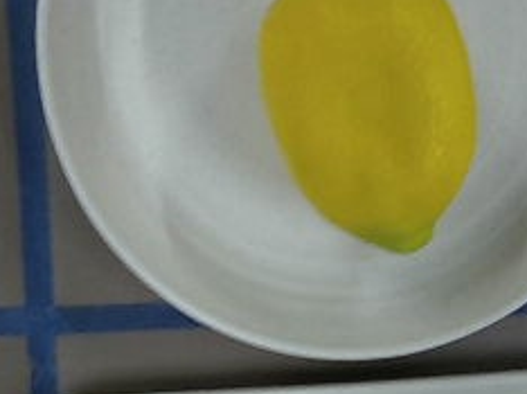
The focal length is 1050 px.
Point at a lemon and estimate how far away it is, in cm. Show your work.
Pixel: (368, 91)
Edges: (269, 113), (470, 73)
Size in pixels = √((470 − 269)² + (113 − 73)²) = 205 px
Real size ≈ 5.8 cm
Depth = focal length × real size ÷ size in pixels = 1050 × 5.8 ÷ 205 = 29.7 cm
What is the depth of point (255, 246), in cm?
35.2
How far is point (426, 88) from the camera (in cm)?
28.9
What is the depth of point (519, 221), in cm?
35.2
